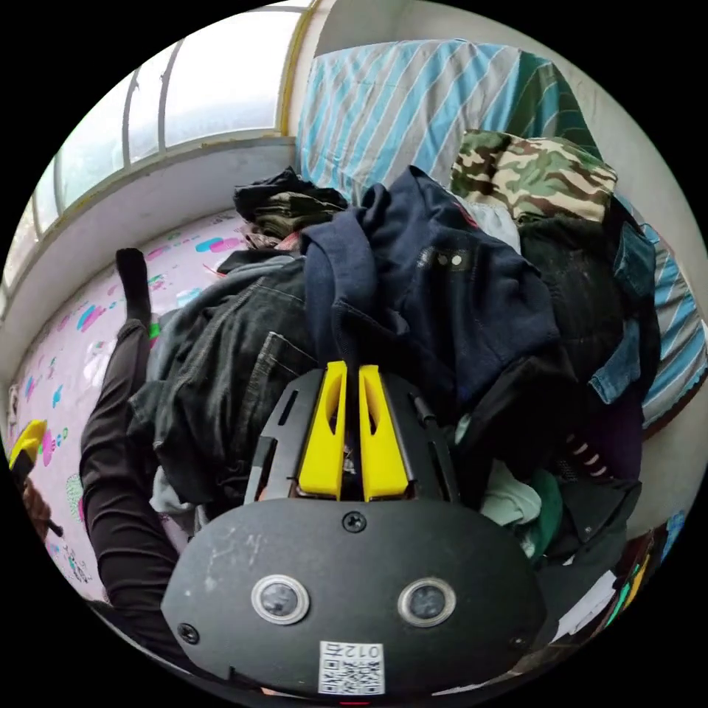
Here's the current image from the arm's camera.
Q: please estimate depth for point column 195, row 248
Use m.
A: 1.162 m
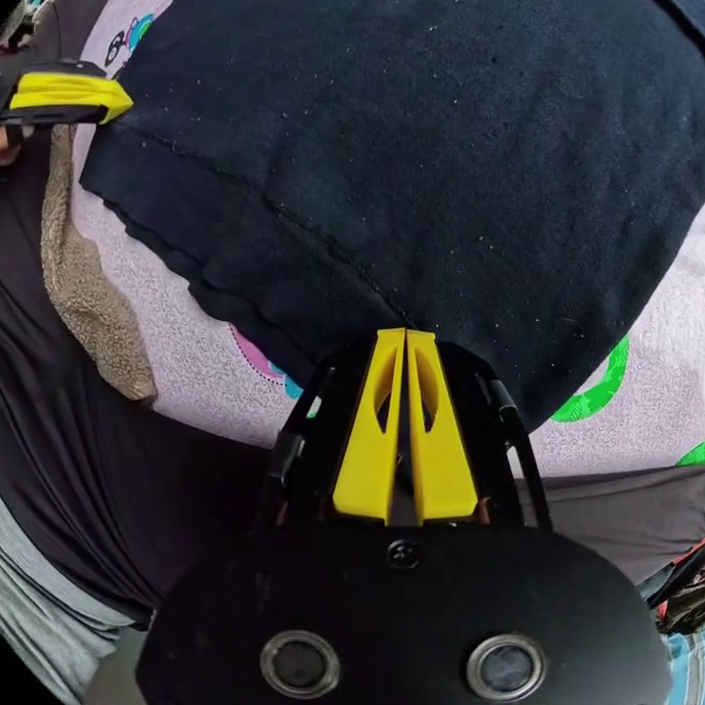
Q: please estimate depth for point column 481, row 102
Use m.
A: 0.159 m
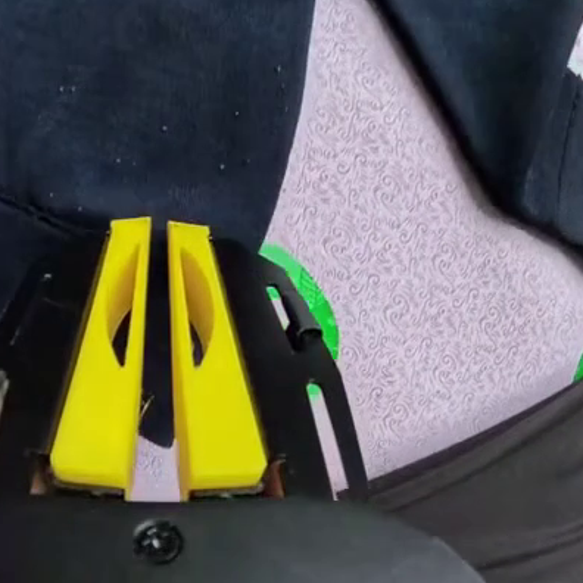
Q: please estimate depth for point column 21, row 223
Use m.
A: 0.265 m
